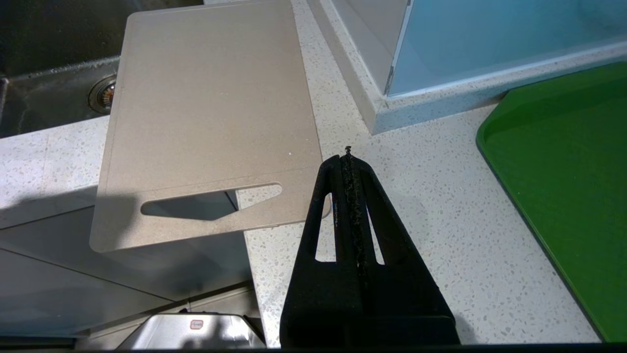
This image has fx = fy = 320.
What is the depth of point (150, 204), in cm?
33.7
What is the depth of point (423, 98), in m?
0.341
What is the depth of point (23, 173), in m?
0.358
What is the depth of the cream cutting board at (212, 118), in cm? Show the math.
Physical size: about 24.7 cm
Opposite edges: (107, 134), (311, 105)
Apparent size = sqrt((311 - 107)^2 + (134 - 105)^2) = 206 px
Distance from the camera = focal length * physical size / apparent size = 320 * 24.7 / 206 = 38.4 cm
